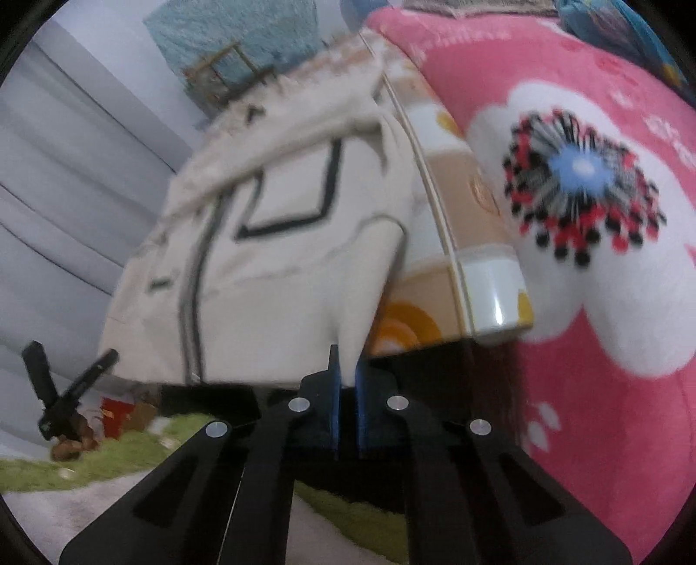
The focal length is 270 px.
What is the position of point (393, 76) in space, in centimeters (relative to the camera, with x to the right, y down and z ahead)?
(6.9, -29.5, 28.8)

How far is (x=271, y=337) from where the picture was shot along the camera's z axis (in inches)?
7.55

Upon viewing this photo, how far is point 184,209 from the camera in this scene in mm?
366

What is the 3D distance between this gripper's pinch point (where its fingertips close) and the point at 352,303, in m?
0.029

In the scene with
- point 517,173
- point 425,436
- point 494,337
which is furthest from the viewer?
point 517,173

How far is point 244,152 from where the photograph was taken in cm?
33.3

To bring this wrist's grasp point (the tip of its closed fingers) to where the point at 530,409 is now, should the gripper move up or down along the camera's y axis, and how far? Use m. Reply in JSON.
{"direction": "down", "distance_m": 0.031}

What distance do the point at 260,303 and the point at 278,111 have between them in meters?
0.348

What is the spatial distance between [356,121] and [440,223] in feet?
0.565

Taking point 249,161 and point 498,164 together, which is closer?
point 498,164

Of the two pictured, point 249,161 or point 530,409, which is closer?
point 530,409

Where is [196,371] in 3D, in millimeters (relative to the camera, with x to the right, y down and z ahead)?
(-141, 81, 221)

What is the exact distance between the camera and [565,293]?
4.44 inches

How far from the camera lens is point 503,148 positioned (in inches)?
6.42

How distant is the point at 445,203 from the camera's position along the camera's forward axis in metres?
0.163

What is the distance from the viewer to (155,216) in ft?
4.246

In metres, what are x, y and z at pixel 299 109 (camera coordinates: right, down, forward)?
(-0.065, -0.255, 0.323)

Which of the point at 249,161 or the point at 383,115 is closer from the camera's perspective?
the point at 383,115

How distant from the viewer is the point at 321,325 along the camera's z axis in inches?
6.92

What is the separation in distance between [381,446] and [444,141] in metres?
0.224

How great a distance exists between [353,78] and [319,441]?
421 mm

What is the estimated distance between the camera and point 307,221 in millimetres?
233

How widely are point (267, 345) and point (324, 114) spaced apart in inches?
10.94

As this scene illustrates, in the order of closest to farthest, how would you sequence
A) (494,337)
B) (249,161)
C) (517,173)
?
(494,337), (517,173), (249,161)

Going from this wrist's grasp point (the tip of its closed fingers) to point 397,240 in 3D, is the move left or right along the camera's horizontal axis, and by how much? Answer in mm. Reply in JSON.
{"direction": "right", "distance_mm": 29}

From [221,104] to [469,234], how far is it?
1681mm

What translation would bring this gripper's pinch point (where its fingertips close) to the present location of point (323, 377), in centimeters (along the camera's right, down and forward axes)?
(-0.9, -0.3, -3.4)
